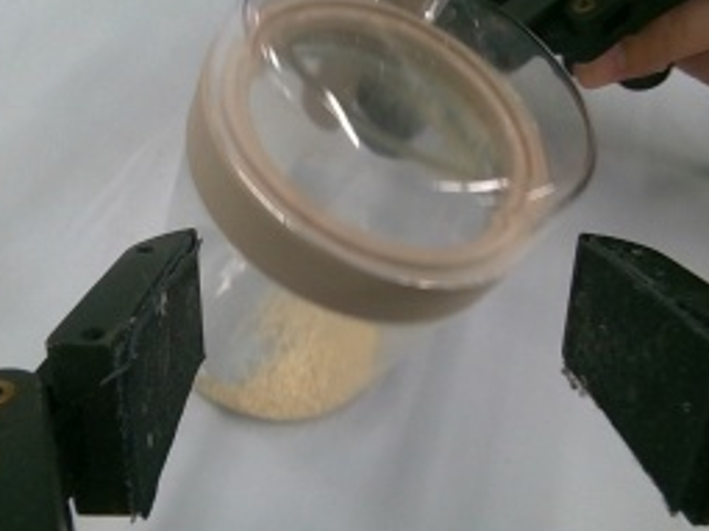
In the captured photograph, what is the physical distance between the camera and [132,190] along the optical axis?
0.655ft

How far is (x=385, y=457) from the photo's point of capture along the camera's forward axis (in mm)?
189

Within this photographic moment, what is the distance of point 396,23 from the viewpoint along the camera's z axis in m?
0.139

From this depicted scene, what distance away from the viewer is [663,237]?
29.7 centimetres

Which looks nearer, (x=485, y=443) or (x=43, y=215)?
(x=43, y=215)

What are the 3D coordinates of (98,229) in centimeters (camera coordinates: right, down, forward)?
(-8.2, -1.2, 18.8)

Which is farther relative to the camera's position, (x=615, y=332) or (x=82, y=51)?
(x=82, y=51)

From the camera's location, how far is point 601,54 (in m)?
0.180

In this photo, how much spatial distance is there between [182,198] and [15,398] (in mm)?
147

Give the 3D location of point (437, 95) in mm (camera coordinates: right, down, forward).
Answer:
(19, -39, 141)

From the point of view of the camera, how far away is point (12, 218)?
179 mm

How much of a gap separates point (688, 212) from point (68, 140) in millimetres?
291

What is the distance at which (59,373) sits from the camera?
2.67 inches

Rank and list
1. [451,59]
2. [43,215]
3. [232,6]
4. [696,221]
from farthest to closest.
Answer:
[696,221]
[232,6]
[43,215]
[451,59]

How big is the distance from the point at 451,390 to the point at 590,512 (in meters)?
0.062

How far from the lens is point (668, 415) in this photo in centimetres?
8.0

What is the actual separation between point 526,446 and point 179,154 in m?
0.160

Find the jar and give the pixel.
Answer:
(390, 168)
